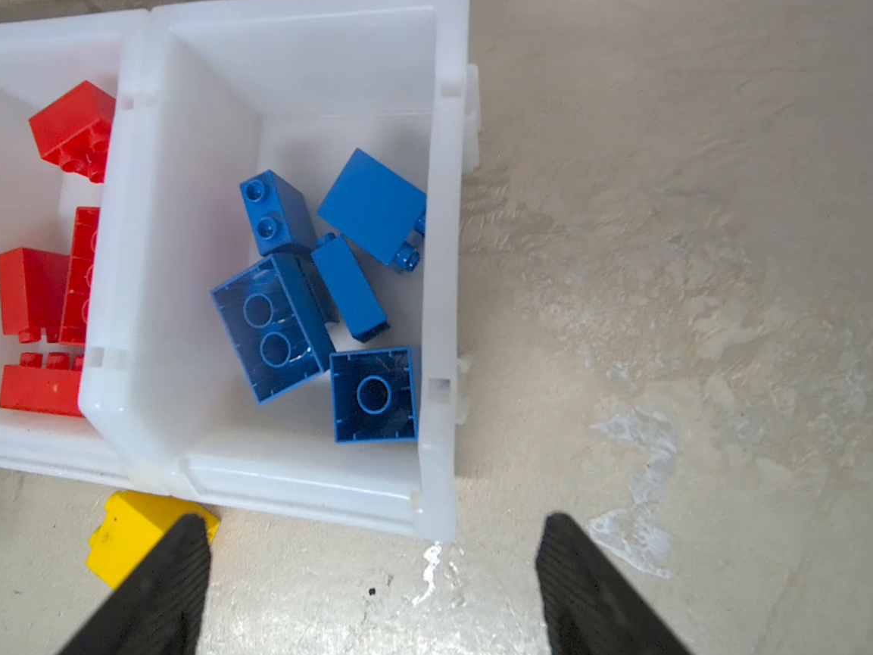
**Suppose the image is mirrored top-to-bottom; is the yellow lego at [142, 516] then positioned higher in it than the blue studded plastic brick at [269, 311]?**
yes

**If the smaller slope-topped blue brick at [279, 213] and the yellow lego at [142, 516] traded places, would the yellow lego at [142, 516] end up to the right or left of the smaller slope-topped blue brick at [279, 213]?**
right

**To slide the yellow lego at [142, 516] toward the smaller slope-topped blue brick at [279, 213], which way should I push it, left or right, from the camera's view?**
right

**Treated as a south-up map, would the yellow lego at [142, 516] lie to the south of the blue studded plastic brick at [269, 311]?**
no

